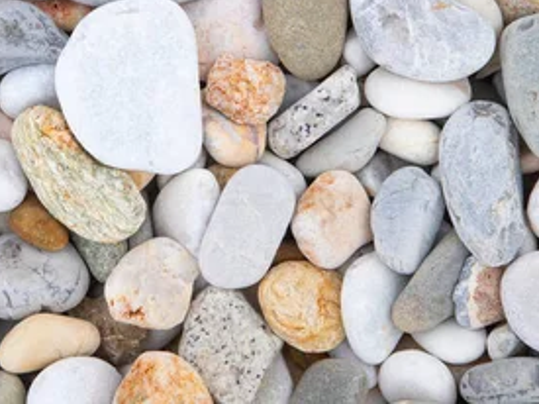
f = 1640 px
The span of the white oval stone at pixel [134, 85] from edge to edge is 3.6cm.
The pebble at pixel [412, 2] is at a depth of 43.3cm.
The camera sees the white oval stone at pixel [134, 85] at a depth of 42.9cm.
